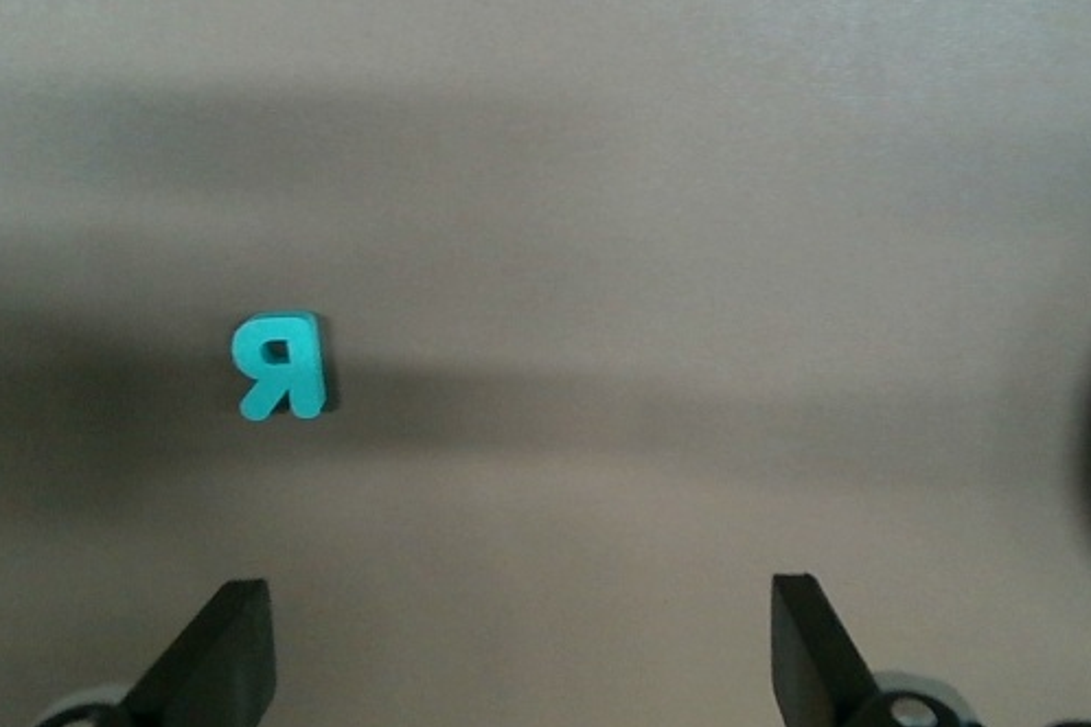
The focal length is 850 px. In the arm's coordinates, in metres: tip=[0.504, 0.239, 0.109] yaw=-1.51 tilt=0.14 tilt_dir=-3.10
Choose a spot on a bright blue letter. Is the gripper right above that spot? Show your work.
Bright blue letter: at (279, 342)
Going straight down, the gripper lands at: (542, 377)
Offset right in the image ≈ -0.081 m
Offset up in the image ≈ 0.014 m
Image right, in the arm's axes = (cos(yaw), sin(yaw)) = (cos(-1.51), sin(-1.51)) = (0.061, -0.998)
Image up, in the arm's axes = (-sin(yaw), cos(yaw)) = (0.998, 0.061)
Move = offset right * image right + offset up * image up = -0.081 * (0.061, -0.998) + 0.014 * (0.998, 0.061) = (0.009, 0.082) m
Target = tip + move = (0.504, 0.239) + (0.009, 0.082) = (0.513, 0.321) m
Length of the move = sqrt(0.009^2 + 0.082^2) = 0.082 m
Lined up (within 0.02 m)? 0.082 >= 0.02, so no
